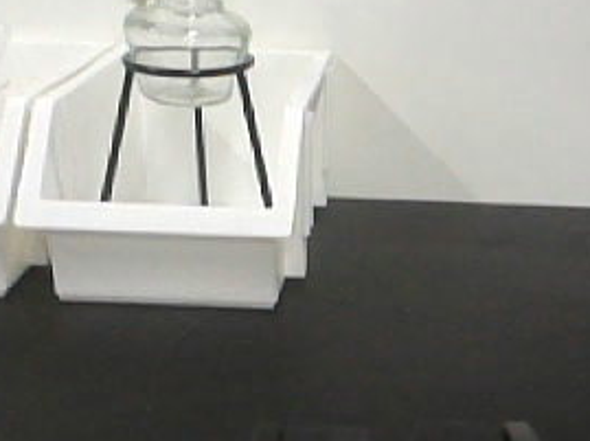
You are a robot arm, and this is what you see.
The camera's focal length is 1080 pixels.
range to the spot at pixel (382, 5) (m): 0.797
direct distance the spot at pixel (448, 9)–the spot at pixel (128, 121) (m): 0.246
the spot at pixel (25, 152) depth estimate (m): 0.629
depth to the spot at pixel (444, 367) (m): 0.582
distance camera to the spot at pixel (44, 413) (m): 0.537
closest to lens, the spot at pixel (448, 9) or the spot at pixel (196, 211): spot at pixel (196, 211)
